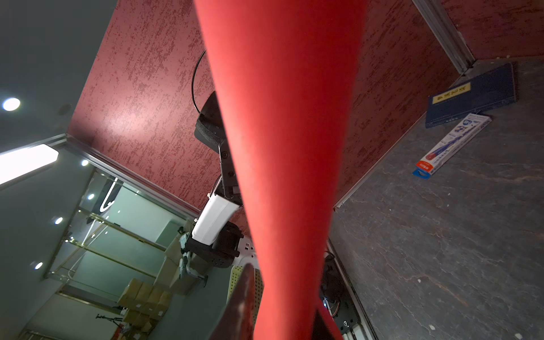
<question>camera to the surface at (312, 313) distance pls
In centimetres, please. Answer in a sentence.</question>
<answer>The z-distance from the camera to the surface at (312, 313) is 6.2cm.</answer>
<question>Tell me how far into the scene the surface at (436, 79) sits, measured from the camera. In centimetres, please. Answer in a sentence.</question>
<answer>The surface at (436, 79) sits 67.6cm from the camera.</answer>
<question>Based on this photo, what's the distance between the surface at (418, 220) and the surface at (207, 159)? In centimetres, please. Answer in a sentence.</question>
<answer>The real-world distance between the surface at (418, 220) and the surface at (207, 159) is approximately 67.8cm.</answer>
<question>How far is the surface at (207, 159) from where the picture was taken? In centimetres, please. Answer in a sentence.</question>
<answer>Measured from the camera, the surface at (207, 159) is 71.8cm away.</answer>
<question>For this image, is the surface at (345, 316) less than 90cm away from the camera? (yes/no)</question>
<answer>Yes</answer>
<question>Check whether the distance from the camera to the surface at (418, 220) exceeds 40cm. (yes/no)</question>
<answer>Yes</answer>
